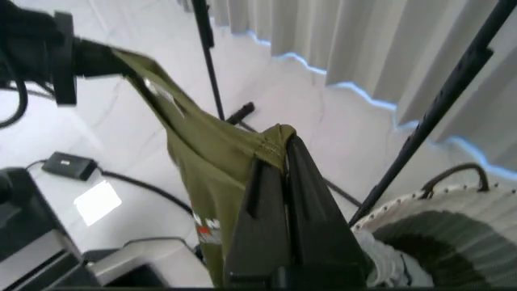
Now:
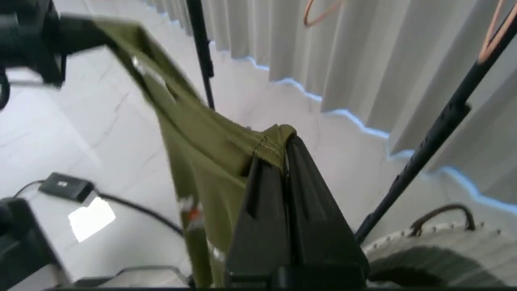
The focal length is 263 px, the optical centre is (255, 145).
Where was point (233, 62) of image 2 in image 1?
[234, 37]
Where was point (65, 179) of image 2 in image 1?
[68, 158]
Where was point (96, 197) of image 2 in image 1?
[100, 176]
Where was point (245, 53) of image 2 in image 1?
[245, 28]
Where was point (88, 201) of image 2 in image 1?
[92, 180]
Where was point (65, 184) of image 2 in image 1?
[68, 163]
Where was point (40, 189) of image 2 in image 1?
[43, 168]
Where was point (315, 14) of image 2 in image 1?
out of view
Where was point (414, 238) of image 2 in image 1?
[425, 200]
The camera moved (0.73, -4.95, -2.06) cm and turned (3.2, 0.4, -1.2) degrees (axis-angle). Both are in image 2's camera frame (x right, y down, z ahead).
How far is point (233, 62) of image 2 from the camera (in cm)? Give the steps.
Same point in image 1: (234, 37)
Lens distortion: small
Corrected for the turn = (234, 37) rotated by (-3.2, -0.4, 1.2) degrees = (235, 53)
Disparity in y = 53 - 62 = -9 px, too small to triangulate
Depth ≈ 182.6 cm
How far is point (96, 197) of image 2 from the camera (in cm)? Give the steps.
Same point in image 1: (100, 176)
Lens distortion: small
Corrected for the turn = (100, 176) rotated by (-3.2, -0.4, 1.2) degrees = (96, 188)
Disparity in y = 188 - 197 = -9 px, too small to triangulate
Depth ≈ 118.0 cm
